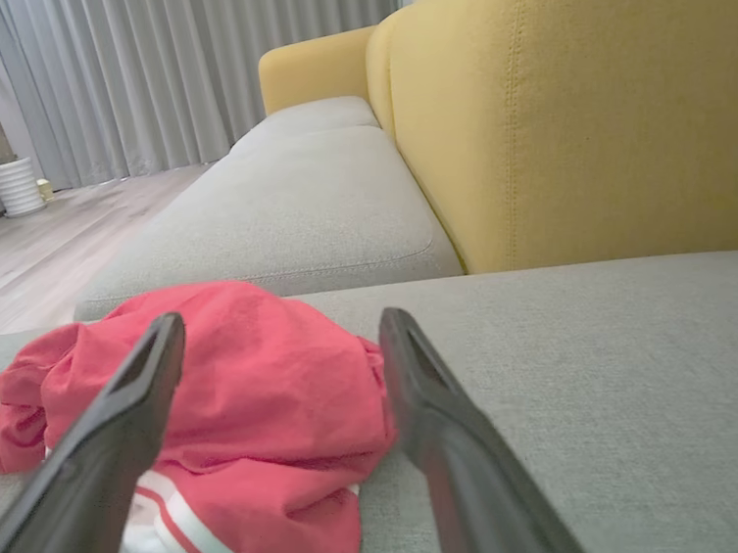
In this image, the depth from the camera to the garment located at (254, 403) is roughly 8.3 inches.
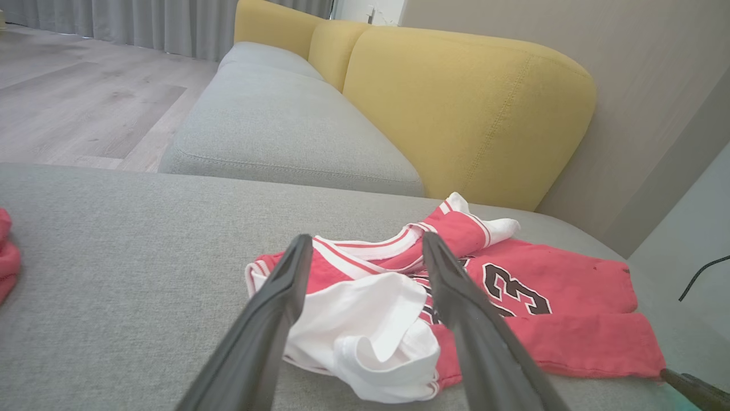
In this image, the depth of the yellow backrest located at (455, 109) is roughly 26.1 inches.
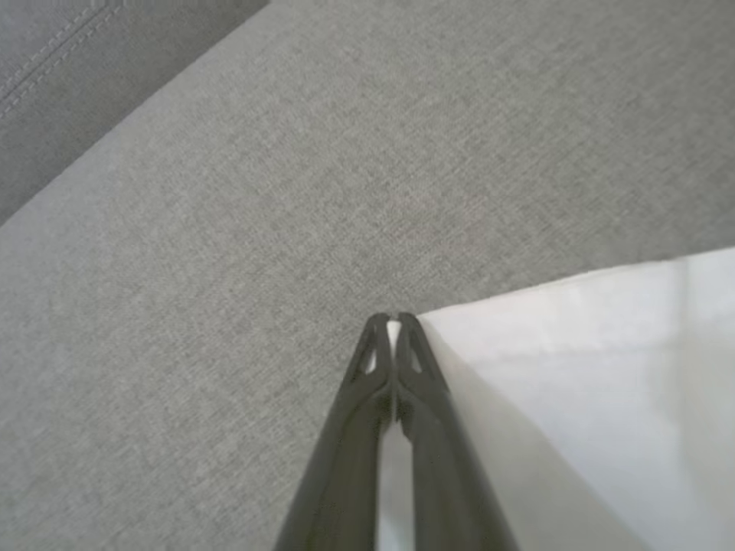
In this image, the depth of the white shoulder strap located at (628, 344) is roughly 3.6 inches.
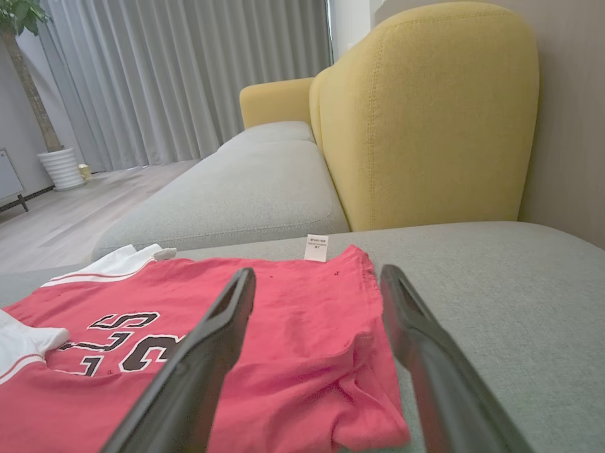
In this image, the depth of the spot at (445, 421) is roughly 2.2 inches.
